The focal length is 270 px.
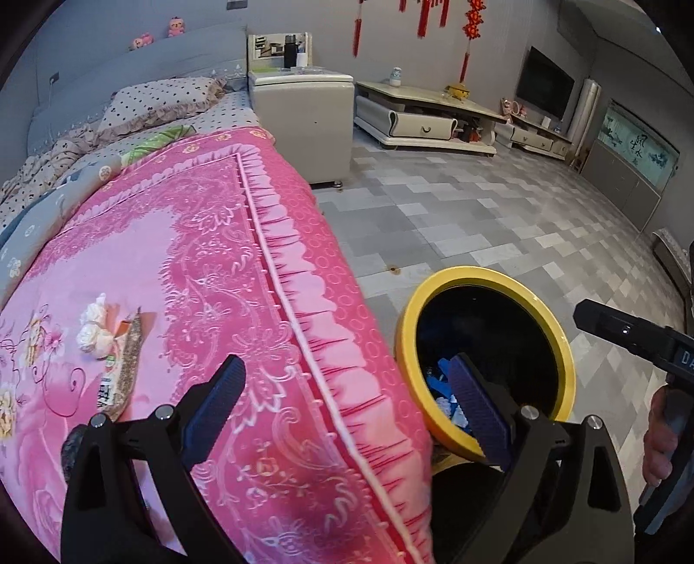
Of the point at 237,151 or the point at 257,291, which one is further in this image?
the point at 237,151

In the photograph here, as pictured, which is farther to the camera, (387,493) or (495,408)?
(387,493)

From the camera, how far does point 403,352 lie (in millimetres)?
258

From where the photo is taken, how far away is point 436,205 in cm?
134.4

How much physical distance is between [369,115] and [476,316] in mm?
2036

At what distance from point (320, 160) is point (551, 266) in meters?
1.33

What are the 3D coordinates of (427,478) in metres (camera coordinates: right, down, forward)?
(0.057, 0.142, 0.148)

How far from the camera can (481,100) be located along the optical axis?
232.2cm

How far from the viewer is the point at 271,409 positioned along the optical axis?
16.5 centimetres

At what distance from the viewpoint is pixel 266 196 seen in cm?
35.1

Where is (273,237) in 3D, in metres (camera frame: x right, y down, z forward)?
(-0.087, -0.052, 0.302)

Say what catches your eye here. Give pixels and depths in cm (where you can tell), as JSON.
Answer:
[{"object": "crumpled white tissue", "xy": [93, 326]}, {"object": "pink bedspread", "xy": [195, 243], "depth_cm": 28.6}, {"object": "flat snack wrapper", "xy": [126, 365], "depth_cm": 16.8}, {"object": "cream bedside cabinet", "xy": [304, 117], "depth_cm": 100.2}]

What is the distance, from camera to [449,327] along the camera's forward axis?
43.4 cm

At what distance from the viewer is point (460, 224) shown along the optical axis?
4.125ft

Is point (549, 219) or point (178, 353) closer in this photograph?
point (178, 353)

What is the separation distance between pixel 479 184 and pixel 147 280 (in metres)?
1.93

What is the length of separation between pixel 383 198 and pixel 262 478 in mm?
1339

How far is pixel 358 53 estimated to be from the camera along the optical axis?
1652 mm
